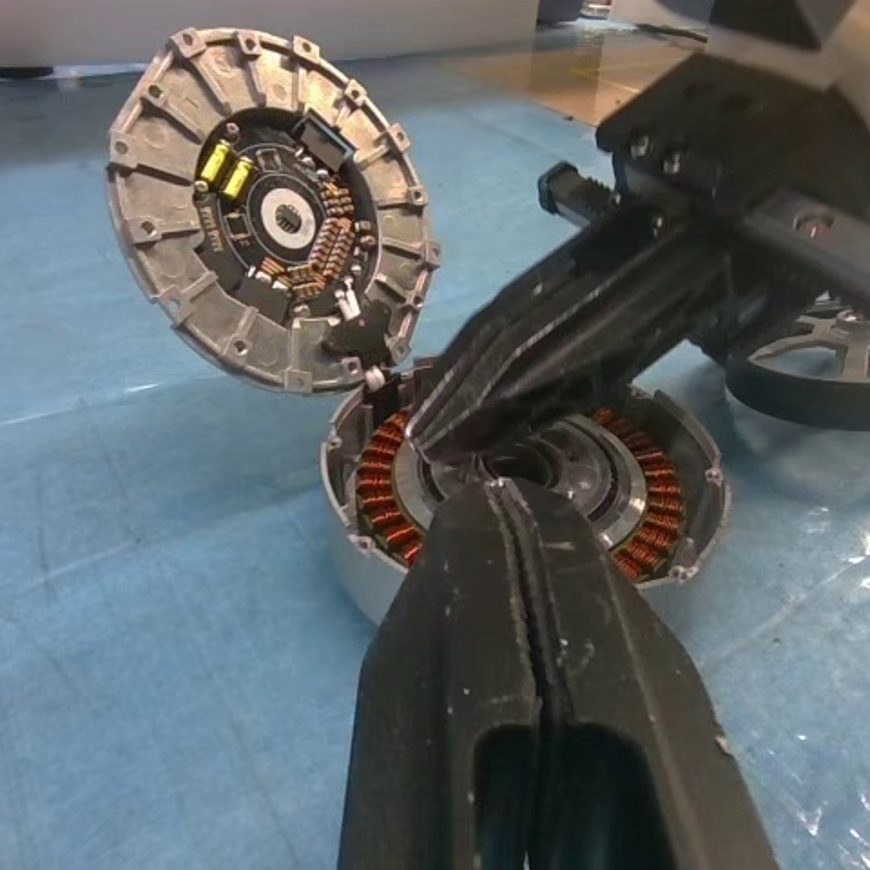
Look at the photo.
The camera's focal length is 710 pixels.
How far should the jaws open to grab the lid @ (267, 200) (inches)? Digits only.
3.5
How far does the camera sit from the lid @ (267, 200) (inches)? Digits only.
6.9
